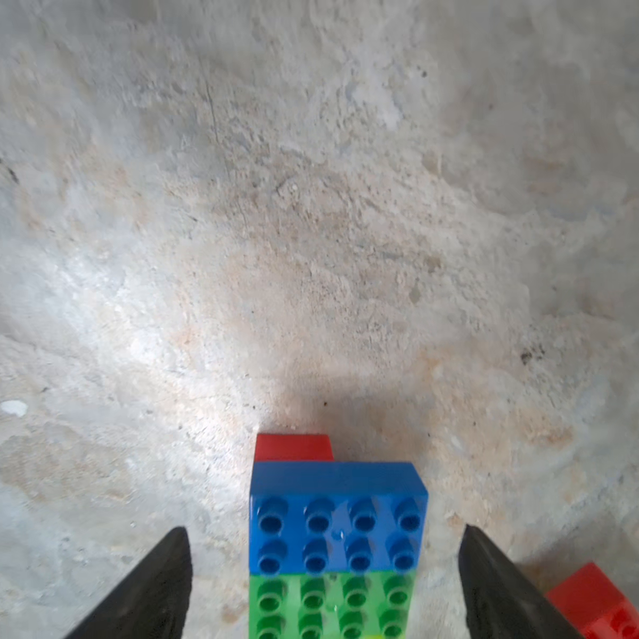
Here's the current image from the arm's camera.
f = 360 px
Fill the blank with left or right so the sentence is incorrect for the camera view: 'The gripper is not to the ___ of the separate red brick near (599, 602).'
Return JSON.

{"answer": "left"}

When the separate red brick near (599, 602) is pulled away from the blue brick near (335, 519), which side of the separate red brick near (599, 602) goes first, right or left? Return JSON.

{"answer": "right"}

